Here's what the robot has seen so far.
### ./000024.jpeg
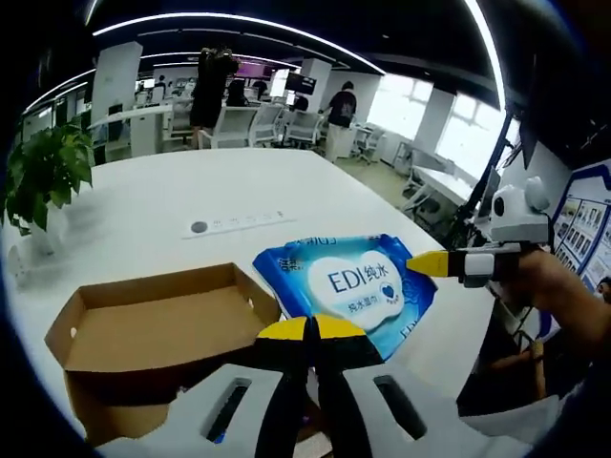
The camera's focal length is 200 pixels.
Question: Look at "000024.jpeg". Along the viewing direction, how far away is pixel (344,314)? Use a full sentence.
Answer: Pixel (344,314) has a depth from the camera of 5.1 inches.

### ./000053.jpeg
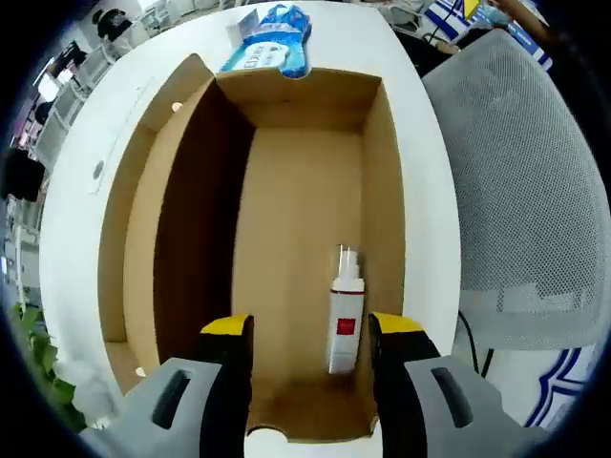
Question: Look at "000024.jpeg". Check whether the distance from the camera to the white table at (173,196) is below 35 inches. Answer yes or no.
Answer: Yes.

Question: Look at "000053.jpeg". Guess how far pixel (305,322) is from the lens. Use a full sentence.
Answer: Looking through the camera, pixel (305,322) is about 7.0 inches away.

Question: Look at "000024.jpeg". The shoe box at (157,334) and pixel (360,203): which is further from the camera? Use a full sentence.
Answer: Comparing how far the shoe box at (157,334) and pixel (360,203) are from the camera, the farther is pixel (360,203).

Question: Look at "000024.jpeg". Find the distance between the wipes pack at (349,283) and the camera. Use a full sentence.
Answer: The wipes pack at (349,283) has a depth from the camera of 5.9 inches.

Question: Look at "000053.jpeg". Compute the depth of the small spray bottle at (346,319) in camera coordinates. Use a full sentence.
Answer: The camera is separated from the small spray bottle at (346,319) by 6.0 inches.

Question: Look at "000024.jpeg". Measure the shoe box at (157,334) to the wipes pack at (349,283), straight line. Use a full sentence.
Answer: The direct distance between the shoe box at (157,334) and the wipes pack at (349,283) works out to 9.0 inches.

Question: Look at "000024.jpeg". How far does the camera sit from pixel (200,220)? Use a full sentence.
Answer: The z-distance from the camera to pixel (200,220) is 16.6 inches.

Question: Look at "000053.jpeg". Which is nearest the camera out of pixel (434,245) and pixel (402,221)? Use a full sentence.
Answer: In the comparison between pixel (434,245) and pixel (402,221), the closer to the camera is pixel (402,221).

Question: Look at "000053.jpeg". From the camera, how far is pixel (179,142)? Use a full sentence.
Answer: The distance between the lens and pixel (179,142) is 4.5 inches.

